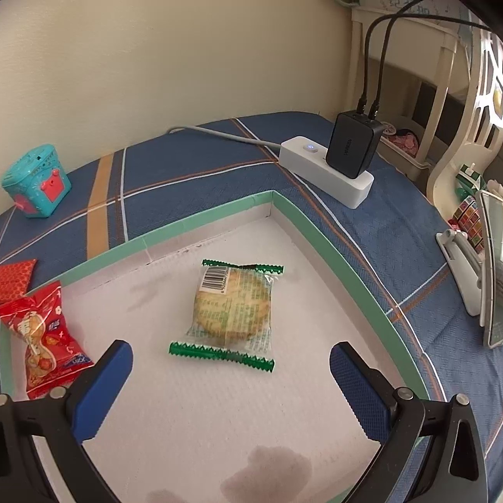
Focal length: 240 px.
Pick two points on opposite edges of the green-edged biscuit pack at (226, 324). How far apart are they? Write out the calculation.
Physical size ≈ 6.6 cm
Edge pixels: (221, 359), (237, 265)
Apparent size = √((237 − 221)² + (359 − 265)²) = 95 px
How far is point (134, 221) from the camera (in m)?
0.227
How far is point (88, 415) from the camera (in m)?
0.061
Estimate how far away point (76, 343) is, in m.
0.155
